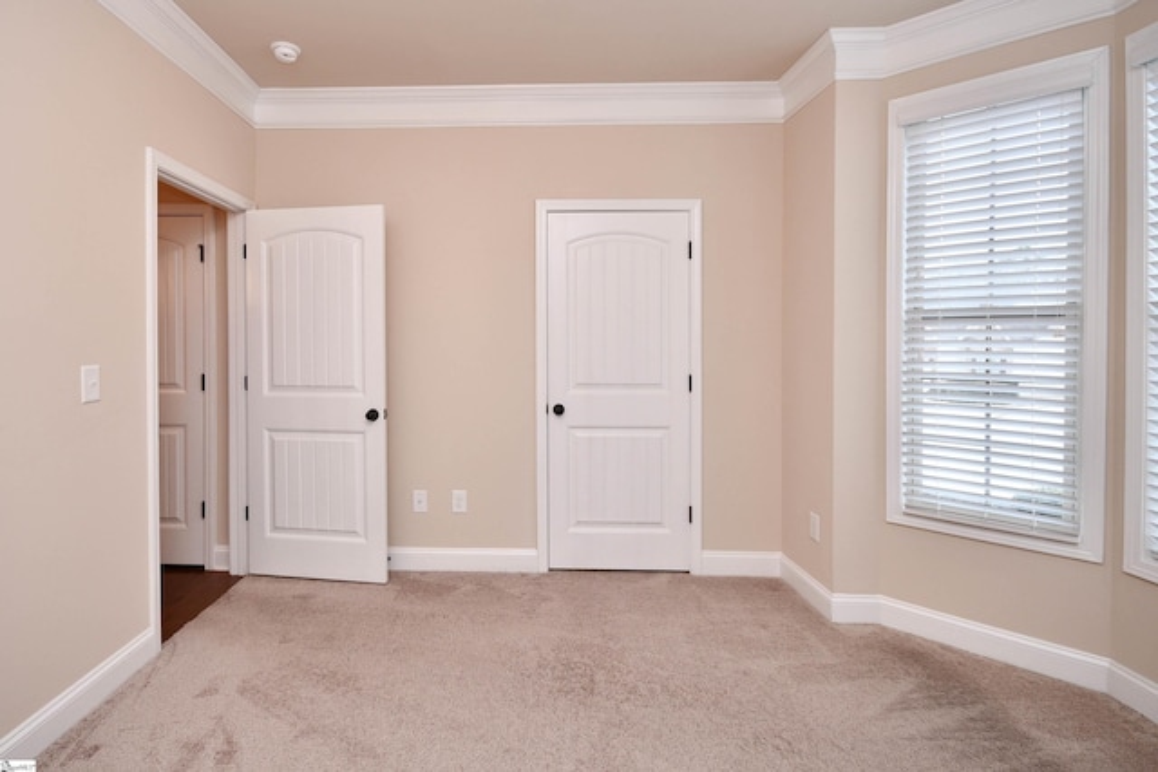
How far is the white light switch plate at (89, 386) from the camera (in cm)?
206.2
